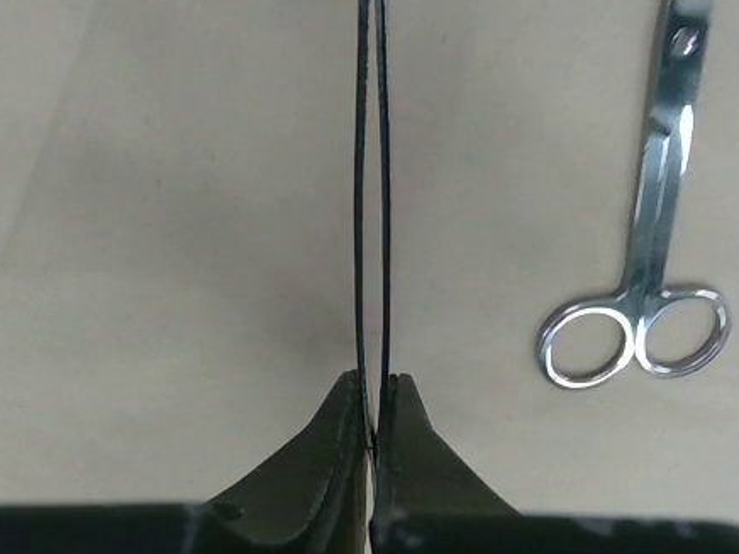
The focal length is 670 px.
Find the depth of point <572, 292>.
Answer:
I'd estimate 0.164 m.
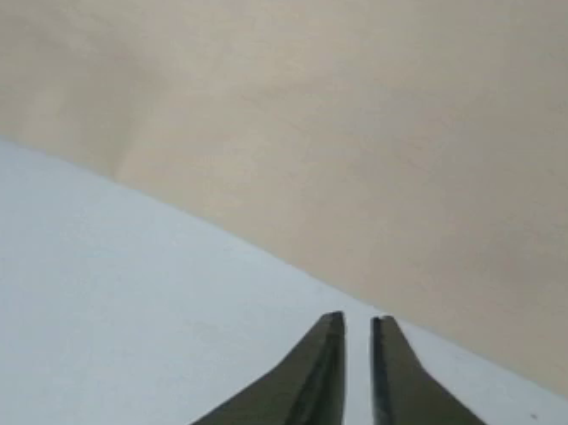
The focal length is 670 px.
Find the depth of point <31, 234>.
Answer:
I'd estimate 0.359 m.
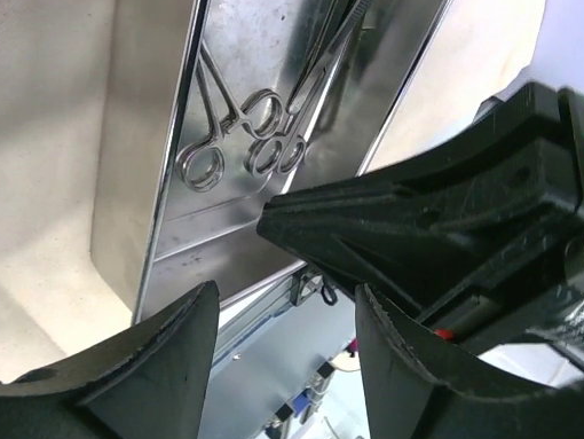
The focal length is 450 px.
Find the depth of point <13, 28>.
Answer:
I'd estimate 0.130 m.
